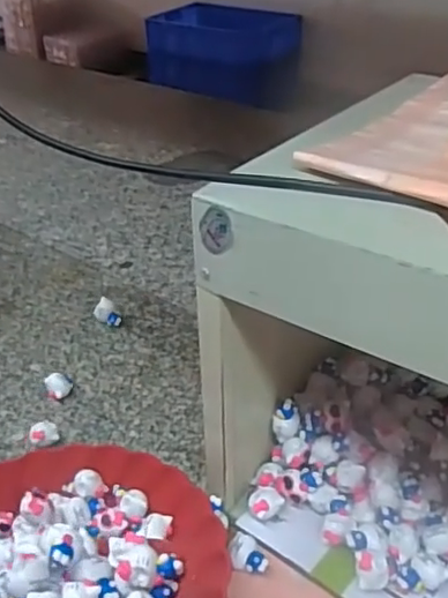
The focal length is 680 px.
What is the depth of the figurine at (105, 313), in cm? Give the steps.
Edge pixels: (95, 306), (121, 322)
Actual size ≈ 3.6 cm
Size in pixels = √((121 − 95)² + (322 − 306)²) = 31 px
Depth = focal length × actual size ÷ size in pixels = 680 × 3.6 ÷ 31 = 79.0 cm
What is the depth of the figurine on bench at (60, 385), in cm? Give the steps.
Edge pixels: (44, 386), (73, 386)
Actual size ≈ 3.0 cm
Size in pixels = 73 − 44 = 29 px
Depth = focal length × actual size ÷ size in pixels = 680 × 3.0 ÷ 29 = 70.3 cm
